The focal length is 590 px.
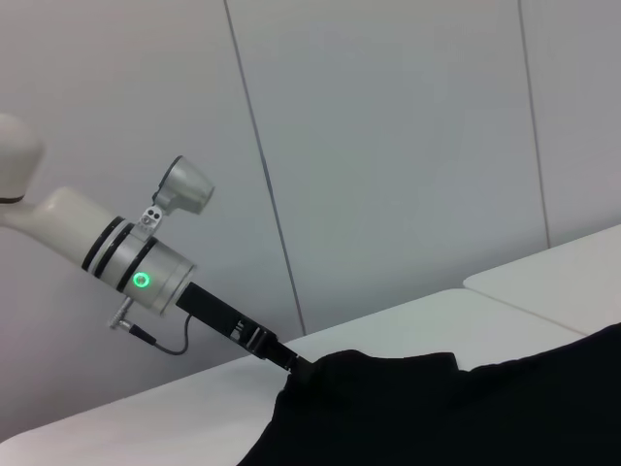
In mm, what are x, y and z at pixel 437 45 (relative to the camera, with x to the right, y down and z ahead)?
(163, -257, 801)

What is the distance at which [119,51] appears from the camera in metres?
0.702

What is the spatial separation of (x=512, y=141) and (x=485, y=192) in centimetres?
8.3

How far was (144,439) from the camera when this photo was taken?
0.584 m

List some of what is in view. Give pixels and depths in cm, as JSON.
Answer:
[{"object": "black shirt", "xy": [466, 408], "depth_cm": 48.8}]

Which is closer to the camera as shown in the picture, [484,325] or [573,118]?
[484,325]

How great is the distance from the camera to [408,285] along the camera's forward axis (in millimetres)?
866

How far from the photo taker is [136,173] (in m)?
0.735

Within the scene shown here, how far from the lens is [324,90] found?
776 mm

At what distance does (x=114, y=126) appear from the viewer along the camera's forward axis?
0.717 metres

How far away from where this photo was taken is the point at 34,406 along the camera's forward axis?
751 mm

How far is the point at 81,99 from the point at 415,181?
447 millimetres

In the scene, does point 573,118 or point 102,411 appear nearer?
point 102,411

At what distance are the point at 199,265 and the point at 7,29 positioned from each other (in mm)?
352

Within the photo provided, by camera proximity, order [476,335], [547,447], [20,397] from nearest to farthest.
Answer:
[547,447], [476,335], [20,397]

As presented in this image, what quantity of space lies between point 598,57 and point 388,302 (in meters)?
0.470

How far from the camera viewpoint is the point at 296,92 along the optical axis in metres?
0.767

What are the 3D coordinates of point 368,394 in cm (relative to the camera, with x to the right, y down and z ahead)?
(4.8, 14.9, 55.1)
